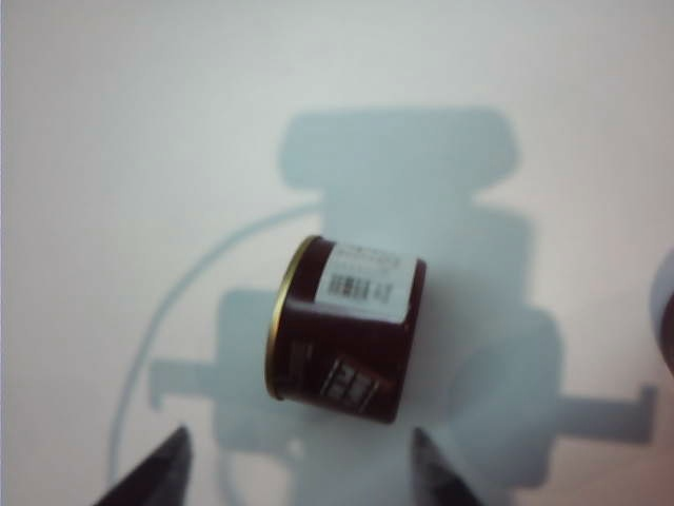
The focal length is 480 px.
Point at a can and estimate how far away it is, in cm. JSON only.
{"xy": [344, 313], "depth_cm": 12.5}
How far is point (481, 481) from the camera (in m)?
0.171
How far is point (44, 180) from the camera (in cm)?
20.6
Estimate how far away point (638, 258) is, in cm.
15.7
